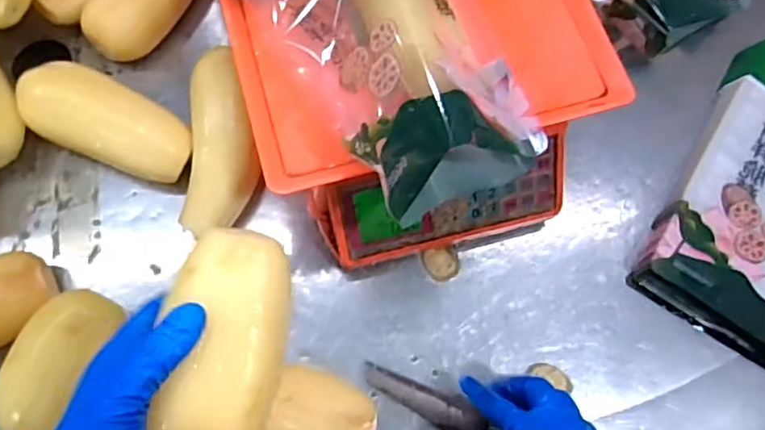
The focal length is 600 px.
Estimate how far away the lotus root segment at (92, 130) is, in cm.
55.6
